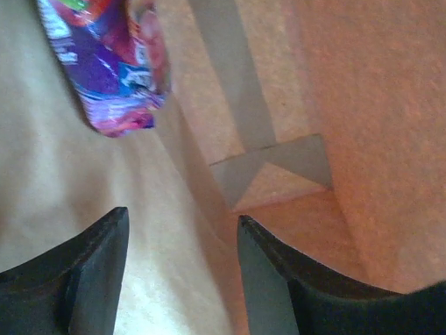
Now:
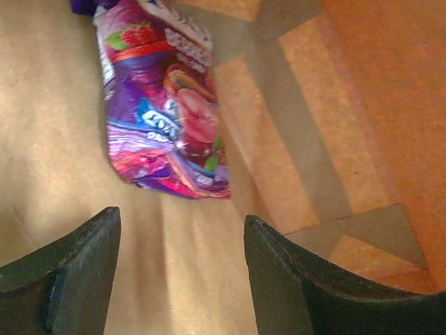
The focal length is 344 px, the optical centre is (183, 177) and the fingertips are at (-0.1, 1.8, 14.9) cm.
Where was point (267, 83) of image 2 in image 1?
[200, 1]
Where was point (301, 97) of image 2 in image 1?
[237, 21]
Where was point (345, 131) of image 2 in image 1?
[278, 61]
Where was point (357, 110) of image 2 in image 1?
[292, 40]
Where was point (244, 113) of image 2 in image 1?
[174, 36]
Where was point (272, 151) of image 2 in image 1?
[203, 80]
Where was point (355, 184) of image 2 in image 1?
[281, 115]
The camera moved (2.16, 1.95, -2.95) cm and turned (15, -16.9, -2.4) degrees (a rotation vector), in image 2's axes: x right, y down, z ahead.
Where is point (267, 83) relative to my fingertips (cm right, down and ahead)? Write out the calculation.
Same point in image 1: (200, 1)
Lens distortion: small
Corrected for the turn = (200, 1) rotated by (-15, 16.9, 2.4) degrees = (306, 100)
Parallax in x = 306 - 267 = 39 px
Pixels from centre = 306 - 183 = 123 px
Depth = (focal length * move right - pixels from centre * move ahead) / parallax = (344 * 2.16 - 123 * (-2.95)) / 39 = (743.04 - (-362.85)) / 39 = 1105.89 / 39 = 28.4 cm
Right of the camera = (x - centre x) * depth / focal length = (267 - 183) * 28.4 / 344 = 6.9 cm
Down from the camera = (y - centre y) * depth / focal length = (83 - 177) * 28.4 / 344 = -7.8 cm
From the fingertips = (right, down, depth) - fingertips = (6.9, -7.8, 28.4) - (-0.1, 1.8, 14.9) = (7.0, -9.6, 13.5) cm
Between the fingers? no
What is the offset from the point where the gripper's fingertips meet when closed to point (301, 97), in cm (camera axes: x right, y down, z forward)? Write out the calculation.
Same point in image 1: (237, 21)
Lens distortion: small
Corrected for the turn = (237, 21) rotated by (-15, 16.9, 2.4) degrees = (346, 116)
Parallax in x = 346 - 301 = 45 px
Pixels from centre = 346 - 183 = 163 px
Depth = (focal length * move right - pixels from centre * move ahead) / parallax = (344 * 2.16 - 163 * (-2.95)) / 45 = (743.04 - (-480.85)) / 45 = 1223.89 / 45 = 27.2 cm
Right of the camera = (x - centre x) * depth / focal length = (301 - 183) * 27.2 / 344 = 9.3 cm
Down from the camera = (y - centre y) * depth / focal length = (97 - 177) * 27.2 / 344 = -6.3 cm
From the fingertips = (right, down, depth) - fingertips = (9.3, -6.3, 27.2) - (-0.1, 1.8, 14.9) = (9.4, -8.1, 12.3) cm
Between the fingers? no
